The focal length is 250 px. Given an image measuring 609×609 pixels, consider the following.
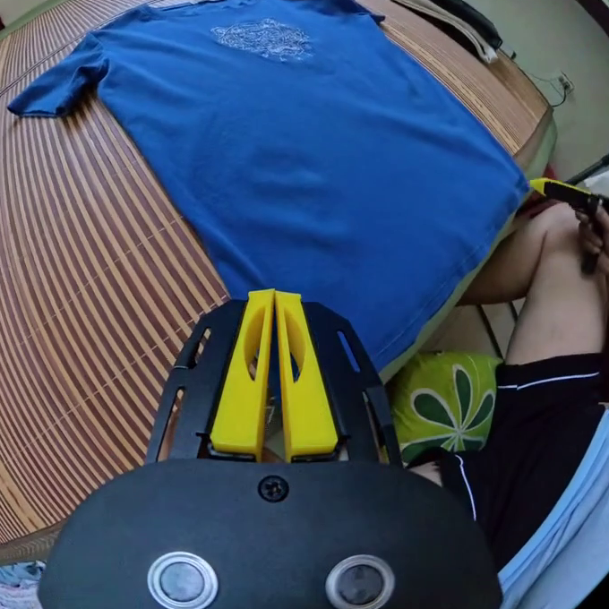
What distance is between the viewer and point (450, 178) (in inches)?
16.88

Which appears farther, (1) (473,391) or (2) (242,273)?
(1) (473,391)

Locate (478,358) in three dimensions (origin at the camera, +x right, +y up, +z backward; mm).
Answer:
(508, -156, -635)

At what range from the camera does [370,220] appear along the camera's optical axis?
36.4 centimetres

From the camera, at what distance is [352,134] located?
376 mm

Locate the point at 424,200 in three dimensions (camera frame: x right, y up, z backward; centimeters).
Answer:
(21.6, 17.9, -40.2)

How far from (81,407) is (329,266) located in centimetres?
38.3

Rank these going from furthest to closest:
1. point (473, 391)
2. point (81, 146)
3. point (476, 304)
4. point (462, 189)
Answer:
point (476, 304) > point (473, 391) > point (462, 189) > point (81, 146)

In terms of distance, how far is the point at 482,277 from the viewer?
770 mm

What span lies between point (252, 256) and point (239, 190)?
0.10 m

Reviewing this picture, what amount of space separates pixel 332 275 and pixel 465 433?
0.59m

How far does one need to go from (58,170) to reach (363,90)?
1.940 feet

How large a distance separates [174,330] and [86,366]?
134 mm

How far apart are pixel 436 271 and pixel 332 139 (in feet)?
0.91

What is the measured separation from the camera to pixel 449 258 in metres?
0.41

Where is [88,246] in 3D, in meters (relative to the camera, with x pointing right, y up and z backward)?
(-0.287, 0.077, -0.251)

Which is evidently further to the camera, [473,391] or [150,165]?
[473,391]

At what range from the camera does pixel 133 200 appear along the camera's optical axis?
0.898 feet

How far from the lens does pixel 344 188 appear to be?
1.170ft

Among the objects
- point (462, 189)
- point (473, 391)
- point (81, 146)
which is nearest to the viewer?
point (81, 146)

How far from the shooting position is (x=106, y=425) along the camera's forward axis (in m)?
0.23

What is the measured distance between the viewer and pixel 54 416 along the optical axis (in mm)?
207
